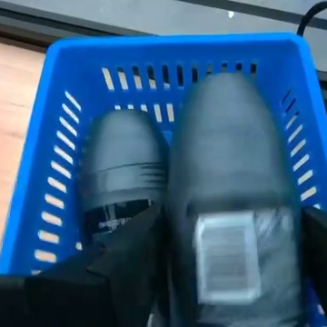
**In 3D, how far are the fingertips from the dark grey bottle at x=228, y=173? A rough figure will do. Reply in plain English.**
The gap from the gripper tips to the dark grey bottle at x=228, y=173 is around 0.03 meters.

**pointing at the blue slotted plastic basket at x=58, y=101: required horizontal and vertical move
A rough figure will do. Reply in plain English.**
Relative to where the gripper currently aims, the blue slotted plastic basket at x=58, y=101 lies 0.07 meters left and 0.04 meters up.

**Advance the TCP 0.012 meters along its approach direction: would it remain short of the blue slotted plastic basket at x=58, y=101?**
Yes.

